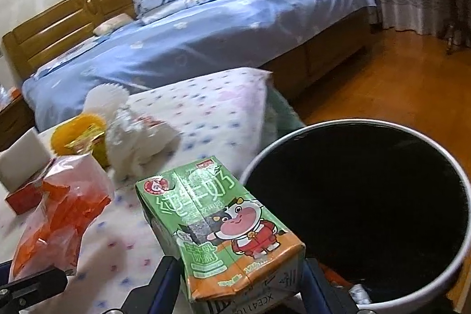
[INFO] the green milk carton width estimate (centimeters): 4.0
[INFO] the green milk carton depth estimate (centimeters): 10.7
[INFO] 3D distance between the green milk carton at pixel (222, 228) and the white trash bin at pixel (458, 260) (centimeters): 15.3
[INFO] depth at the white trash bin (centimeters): 13.4
